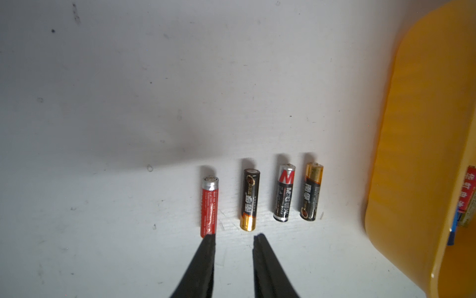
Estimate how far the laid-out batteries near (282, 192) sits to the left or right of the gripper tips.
Approximately 4.1 centimetres to the right.

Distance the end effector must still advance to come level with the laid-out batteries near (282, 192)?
About 5.0 centimetres.

